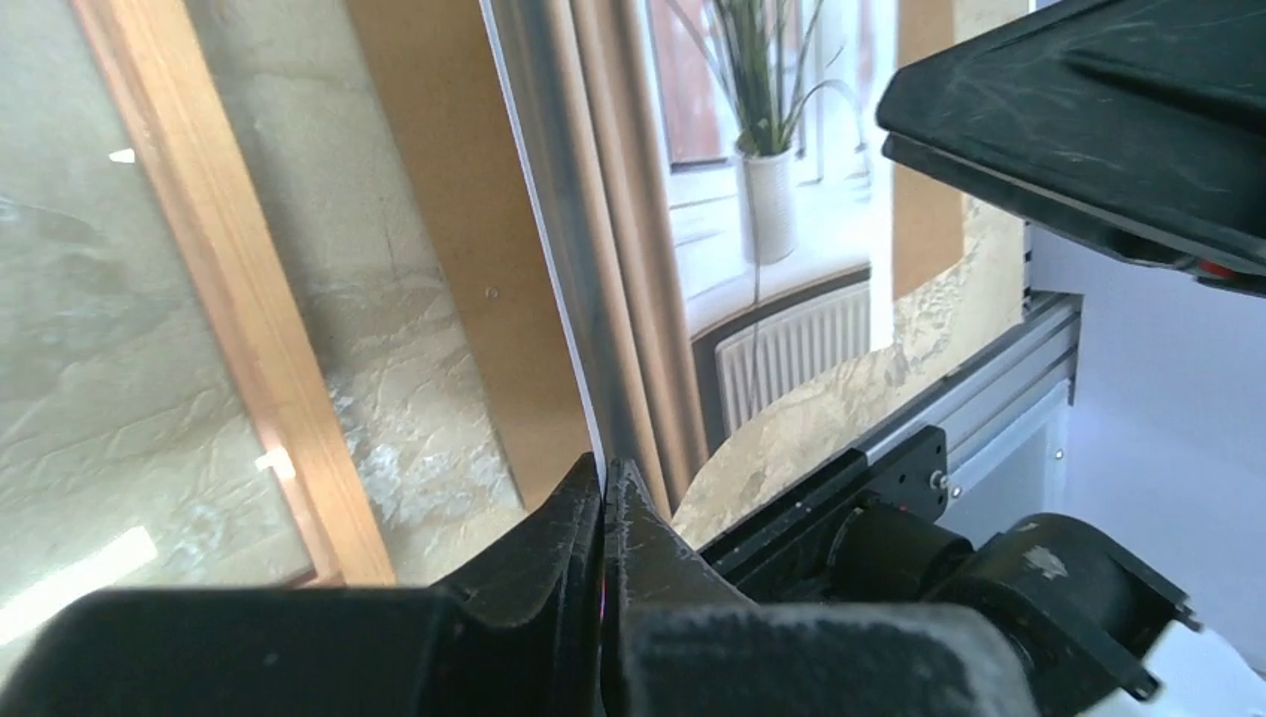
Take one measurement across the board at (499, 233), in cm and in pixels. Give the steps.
True size ~ 3.6 cm
Opposite edges: (436, 256), (535, 221)
Apparent size = sqrt((535 - 436)**2 + (256 - 221)**2) = 105 px
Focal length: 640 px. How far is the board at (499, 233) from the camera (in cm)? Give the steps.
Depth = focal length * true size / apparent size = 640 * 3.6 / 105 = 21.9 cm
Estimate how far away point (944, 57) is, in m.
0.133
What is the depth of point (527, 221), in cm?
22.3
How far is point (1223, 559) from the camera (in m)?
0.492
